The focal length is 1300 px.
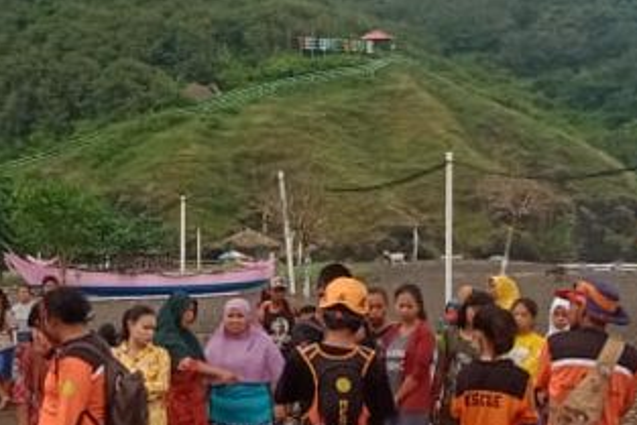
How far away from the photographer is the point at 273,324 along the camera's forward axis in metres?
10.9

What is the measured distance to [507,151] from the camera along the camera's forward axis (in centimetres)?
7602

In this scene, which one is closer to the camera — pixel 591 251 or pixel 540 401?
pixel 540 401

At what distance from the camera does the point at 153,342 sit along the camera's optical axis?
8.22m

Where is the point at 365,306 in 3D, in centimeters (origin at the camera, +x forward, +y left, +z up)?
(721, -26, -52)

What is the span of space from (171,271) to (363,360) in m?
42.6

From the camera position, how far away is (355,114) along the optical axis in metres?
75.1

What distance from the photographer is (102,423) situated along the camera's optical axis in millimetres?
6050

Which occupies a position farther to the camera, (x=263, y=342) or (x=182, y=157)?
(x=182, y=157)

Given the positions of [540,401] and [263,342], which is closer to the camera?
[540,401]

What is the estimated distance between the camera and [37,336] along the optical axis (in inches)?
281

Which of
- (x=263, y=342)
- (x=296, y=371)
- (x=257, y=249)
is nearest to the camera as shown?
(x=296, y=371)

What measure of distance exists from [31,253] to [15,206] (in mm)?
1853

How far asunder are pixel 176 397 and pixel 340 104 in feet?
225

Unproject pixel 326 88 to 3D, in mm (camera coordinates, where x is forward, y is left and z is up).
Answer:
(80133, -439, 7526)

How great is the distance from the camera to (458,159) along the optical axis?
6941cm

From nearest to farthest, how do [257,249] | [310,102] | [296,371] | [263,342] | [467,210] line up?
1. [296,371]
2. [263,342]
3. [257,249]
4. [467,210]
5. [310,102]

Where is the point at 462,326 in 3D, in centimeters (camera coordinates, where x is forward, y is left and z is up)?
(773, -85, -67)

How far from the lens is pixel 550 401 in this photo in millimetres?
5948

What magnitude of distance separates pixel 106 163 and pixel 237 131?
7315mm

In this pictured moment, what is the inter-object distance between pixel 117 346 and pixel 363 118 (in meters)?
67.1

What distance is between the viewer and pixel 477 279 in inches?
1539

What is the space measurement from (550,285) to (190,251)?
2250 centimetres
